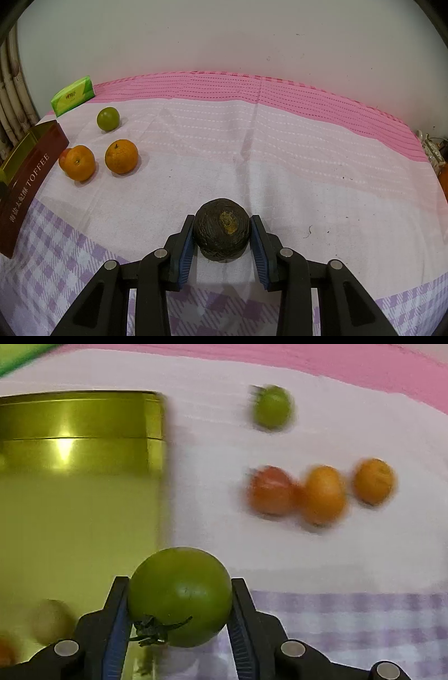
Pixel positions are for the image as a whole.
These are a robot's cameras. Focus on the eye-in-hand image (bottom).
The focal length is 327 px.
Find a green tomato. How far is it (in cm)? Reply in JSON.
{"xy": [180, 595], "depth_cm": 9.9}
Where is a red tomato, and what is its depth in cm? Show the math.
Pixel: (271, 491)
Opposite edges: (247, 488), (297, 494)
Apparent span = sqrt((297 - 247)^2 + (494 - 488)^2) = 50 px
Physical span ≈ 3.3 cm
Depth = focal length * physical span / apparent span = 327 * 3.3 / 50 = 21.6 cm
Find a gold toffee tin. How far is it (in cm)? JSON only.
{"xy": [17, 523], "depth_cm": 20.4}
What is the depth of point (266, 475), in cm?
20.4
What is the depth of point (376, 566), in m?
0.195
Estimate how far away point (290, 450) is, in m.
0.251
